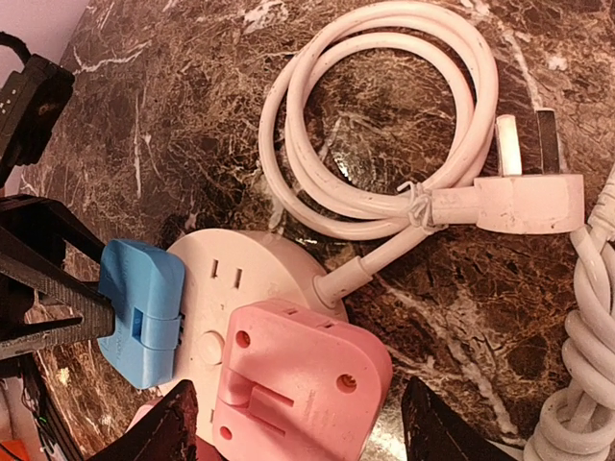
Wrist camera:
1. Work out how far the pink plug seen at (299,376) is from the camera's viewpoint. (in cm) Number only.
9.0
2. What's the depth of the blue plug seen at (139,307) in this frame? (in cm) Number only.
12.7
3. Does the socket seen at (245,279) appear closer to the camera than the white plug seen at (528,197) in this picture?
no
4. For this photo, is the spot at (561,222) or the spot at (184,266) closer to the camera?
spot at (561,222)
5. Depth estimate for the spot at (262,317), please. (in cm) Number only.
9.7
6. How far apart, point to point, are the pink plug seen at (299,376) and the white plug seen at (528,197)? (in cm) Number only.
8.1
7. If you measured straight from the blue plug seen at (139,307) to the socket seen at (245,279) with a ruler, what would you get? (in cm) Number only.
5.1
